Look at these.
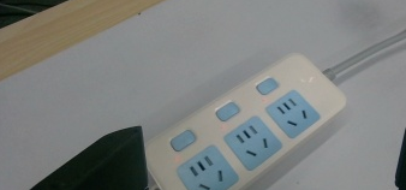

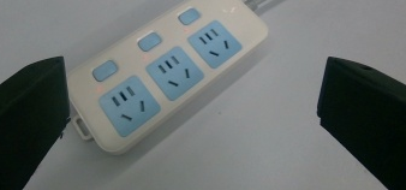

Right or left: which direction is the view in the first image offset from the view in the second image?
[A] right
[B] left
B
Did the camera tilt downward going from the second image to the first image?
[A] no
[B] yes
A
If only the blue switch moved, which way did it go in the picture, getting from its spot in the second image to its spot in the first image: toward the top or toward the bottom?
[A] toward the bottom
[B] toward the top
A
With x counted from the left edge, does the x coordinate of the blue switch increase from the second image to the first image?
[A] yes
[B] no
A
